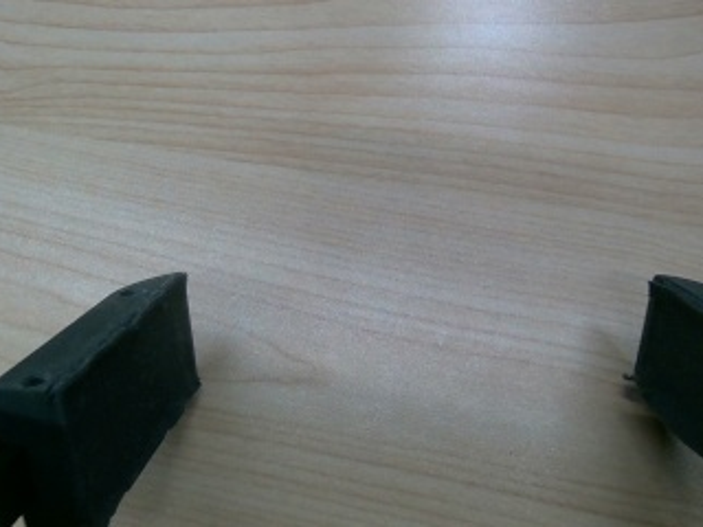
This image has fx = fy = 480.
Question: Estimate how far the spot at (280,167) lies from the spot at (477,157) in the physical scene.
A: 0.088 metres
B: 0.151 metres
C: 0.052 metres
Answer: C

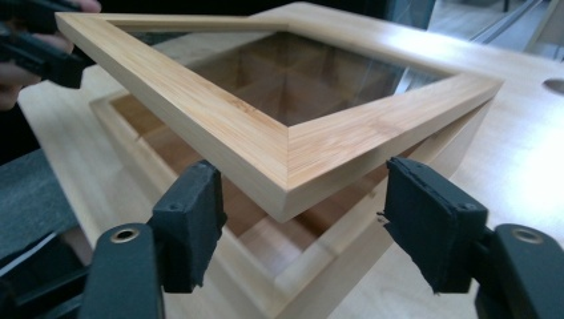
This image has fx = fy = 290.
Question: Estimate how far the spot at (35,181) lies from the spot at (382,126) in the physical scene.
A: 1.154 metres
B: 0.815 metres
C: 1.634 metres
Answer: C

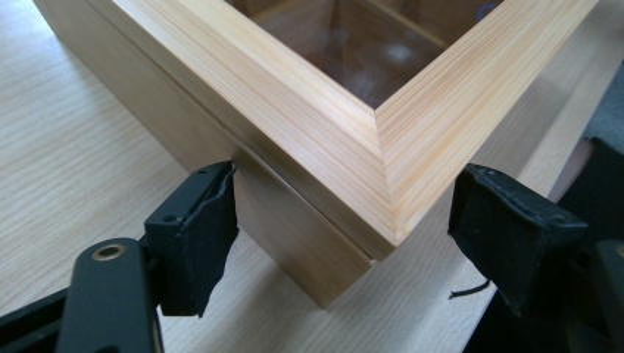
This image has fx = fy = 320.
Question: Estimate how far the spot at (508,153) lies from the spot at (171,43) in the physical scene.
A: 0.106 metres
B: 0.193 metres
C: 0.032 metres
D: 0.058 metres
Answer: B

